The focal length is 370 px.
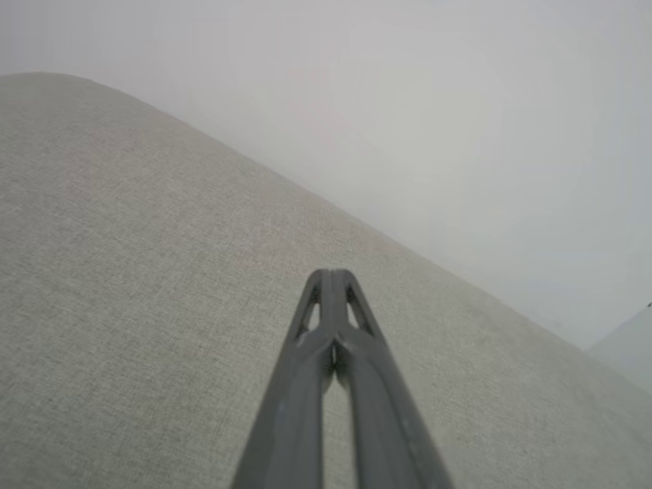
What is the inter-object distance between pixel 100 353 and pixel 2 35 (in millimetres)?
559

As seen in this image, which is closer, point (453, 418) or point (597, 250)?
point (453, 418)

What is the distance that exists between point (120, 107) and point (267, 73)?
20.5 cm

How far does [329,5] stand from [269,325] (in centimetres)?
41.9

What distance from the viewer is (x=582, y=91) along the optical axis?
49.9 centimetres

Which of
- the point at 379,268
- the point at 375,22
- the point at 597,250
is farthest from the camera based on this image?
the point at 597,250

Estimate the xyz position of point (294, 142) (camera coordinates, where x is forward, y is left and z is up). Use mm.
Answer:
(568, 48, 158)

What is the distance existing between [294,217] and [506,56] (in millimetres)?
376

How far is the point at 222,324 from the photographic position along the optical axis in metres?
0.238

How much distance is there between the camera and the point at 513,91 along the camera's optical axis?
0.506 meters

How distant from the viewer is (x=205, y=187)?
0.342 metres

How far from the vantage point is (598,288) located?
0.715 meters

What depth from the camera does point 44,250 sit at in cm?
22.6

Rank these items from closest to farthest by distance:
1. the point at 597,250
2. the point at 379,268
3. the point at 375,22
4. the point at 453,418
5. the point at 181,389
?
the point at 181,389 < the point at 453,418 < the point at 379,268 < the point at 375,22 < the point at 597,250

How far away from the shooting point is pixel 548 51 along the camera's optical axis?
1.548 ft

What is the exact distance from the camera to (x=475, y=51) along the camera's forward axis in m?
0.479

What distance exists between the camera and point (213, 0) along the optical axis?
18.21 inches

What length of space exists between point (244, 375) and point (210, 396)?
22 mm

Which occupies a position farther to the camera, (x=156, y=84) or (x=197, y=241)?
(x=156, y=84)

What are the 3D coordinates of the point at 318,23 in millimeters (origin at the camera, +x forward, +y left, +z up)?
(473, 10, 293)

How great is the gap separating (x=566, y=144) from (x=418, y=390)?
0.488 metres

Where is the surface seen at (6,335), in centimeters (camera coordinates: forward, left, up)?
(18.4, 15.7, -4.5)

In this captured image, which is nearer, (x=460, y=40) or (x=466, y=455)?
(x=466, y=455)
